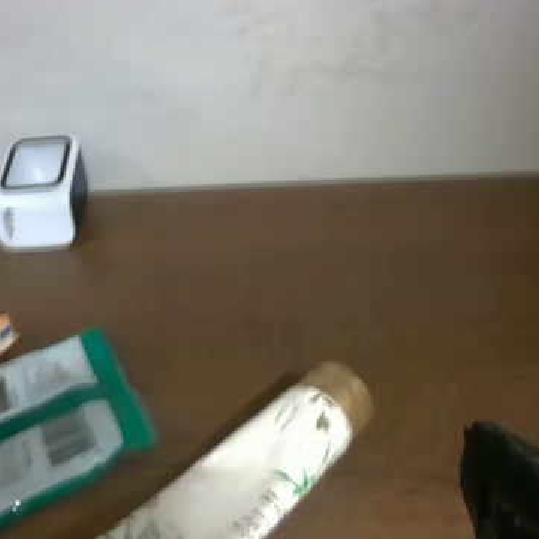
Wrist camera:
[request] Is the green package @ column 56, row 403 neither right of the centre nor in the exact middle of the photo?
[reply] Yes.
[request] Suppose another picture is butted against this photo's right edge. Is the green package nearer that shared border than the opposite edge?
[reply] No.
